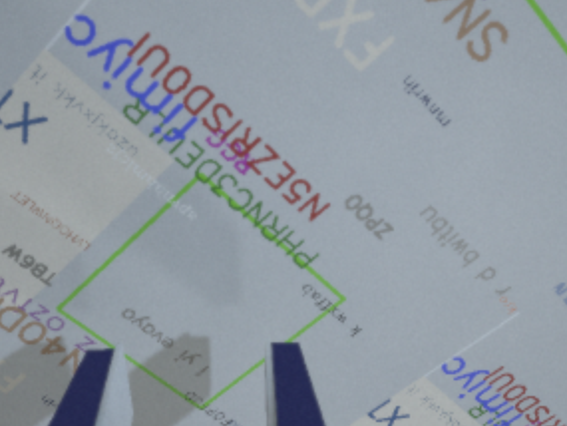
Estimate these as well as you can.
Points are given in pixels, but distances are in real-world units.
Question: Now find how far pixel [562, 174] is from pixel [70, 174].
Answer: Roughly 8.7 centimeters in a straight line.

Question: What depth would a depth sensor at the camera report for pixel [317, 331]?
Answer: About 13.3 centimeters.

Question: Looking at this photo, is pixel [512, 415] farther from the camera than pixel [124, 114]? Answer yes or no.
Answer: yes

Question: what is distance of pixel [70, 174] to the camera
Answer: Close to 11.2 centimeters.

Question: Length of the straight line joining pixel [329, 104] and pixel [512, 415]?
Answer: Roughly 8.5 centimeters.

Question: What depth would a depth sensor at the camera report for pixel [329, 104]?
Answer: Around 11.0 centimeters.

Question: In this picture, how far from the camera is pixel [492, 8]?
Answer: It's about 10.4 centimeters away.

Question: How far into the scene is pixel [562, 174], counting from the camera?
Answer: Somewhere near 11.9 centimeters.

